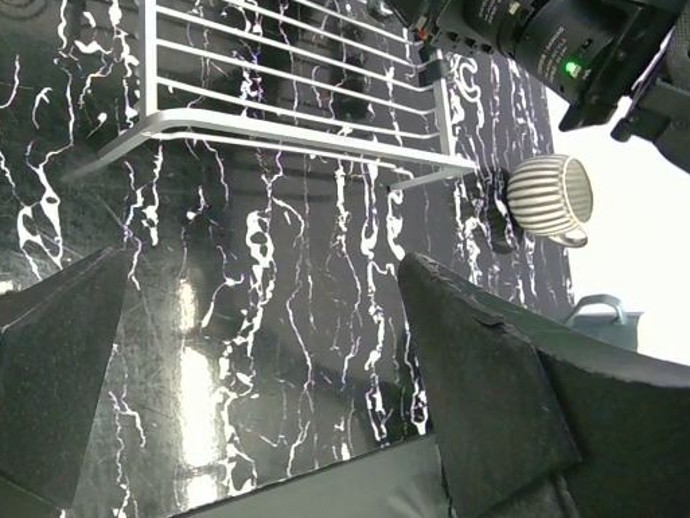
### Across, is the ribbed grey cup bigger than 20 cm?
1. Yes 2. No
2.

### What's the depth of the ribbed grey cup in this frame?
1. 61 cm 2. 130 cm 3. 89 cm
1.

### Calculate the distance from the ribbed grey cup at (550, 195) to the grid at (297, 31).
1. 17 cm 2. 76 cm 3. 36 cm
3.

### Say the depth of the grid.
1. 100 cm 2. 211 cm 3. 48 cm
3.

